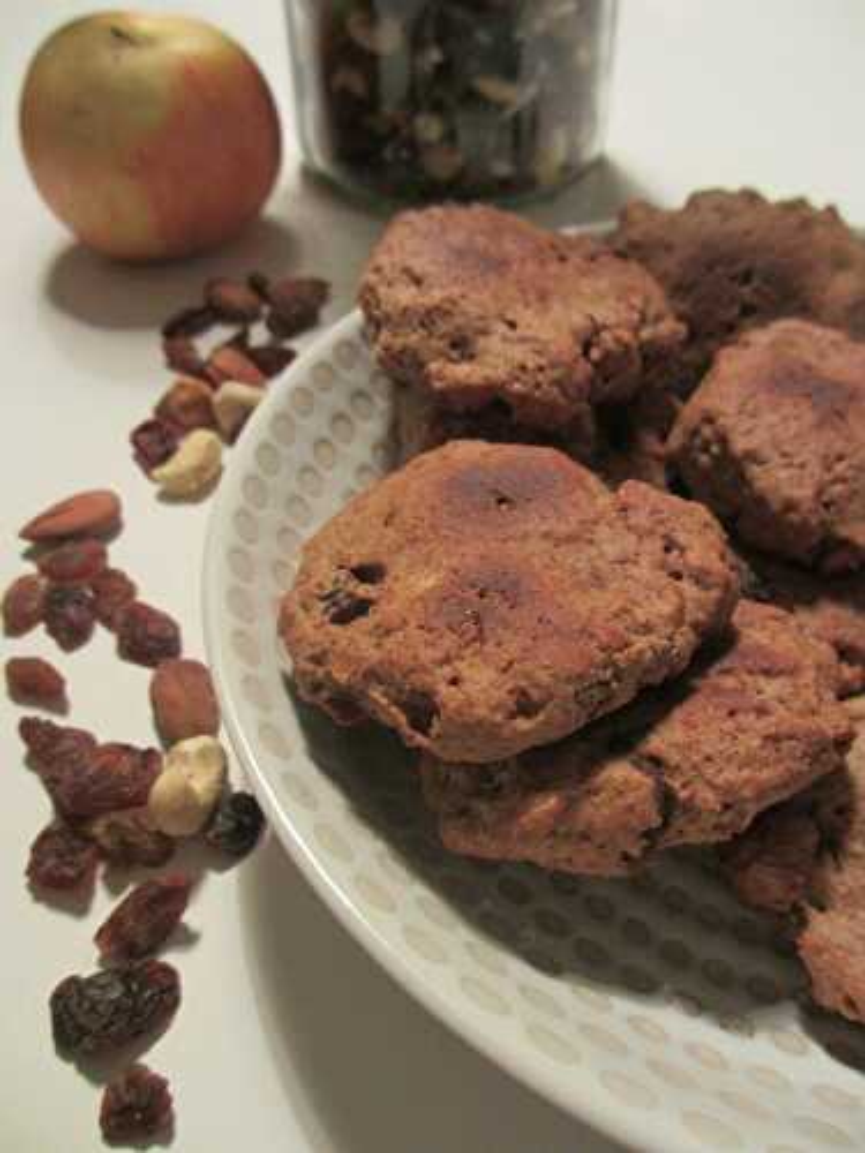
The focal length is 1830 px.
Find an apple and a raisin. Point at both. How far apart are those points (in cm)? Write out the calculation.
Apple: at (148, 134), depth ≈ 41.1 cm
Raisin: at (111, 1006), depth ≈ 29.6 cm
Difference across the image ≈ 16.9 cm
Depth difference = 41.1 − 29.6 = 11.5 cm
Straight-line distance = √(difference across the image² + depth difference²) = √(16.9² + 11.5²) = 20.4 cm
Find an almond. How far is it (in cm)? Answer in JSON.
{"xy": [77, 517], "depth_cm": 37.1}
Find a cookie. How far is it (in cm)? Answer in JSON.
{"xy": [501, 598], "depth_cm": 28.3}
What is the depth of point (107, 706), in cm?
34.2
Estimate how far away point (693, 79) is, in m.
0.516
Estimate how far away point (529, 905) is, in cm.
28.8
